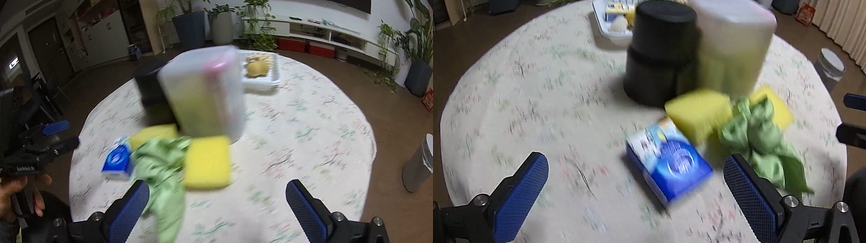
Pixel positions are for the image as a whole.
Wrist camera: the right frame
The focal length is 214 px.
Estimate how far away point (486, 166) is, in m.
0.180
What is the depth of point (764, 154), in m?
0.171
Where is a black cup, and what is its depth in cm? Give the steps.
Pixel: (659, 53)
Endpoints: (633, 26), (698, 36)
Apparent size = √((698 − 633)² + (36 − 26)²) = 66 px
Physical size ≈ 7.0 cm
Distance = focal length × physical size / apparent size = 214 × 7.0 / 66 = 22.7 cm
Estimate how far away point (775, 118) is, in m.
0.220
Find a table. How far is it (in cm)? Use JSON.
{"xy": [540, 94], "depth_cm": 26.5}
